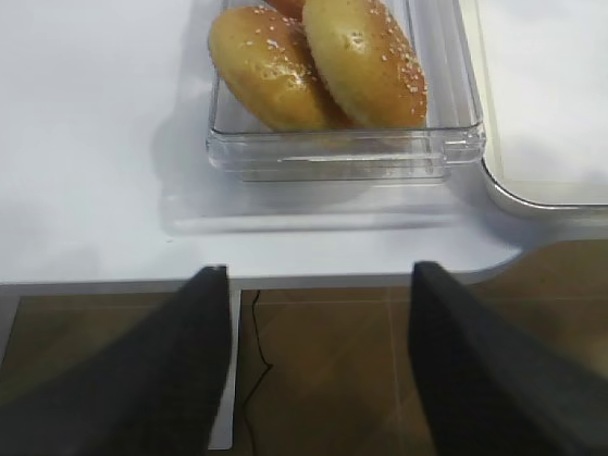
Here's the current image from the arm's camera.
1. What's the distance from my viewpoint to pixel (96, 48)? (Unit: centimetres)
37 cm
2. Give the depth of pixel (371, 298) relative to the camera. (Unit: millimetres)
1132 mm
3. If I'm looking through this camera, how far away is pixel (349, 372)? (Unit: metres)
1.06 m
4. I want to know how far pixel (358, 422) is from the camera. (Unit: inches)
40 in
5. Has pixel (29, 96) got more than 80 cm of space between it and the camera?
no
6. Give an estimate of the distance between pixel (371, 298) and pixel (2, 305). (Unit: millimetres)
768 mm
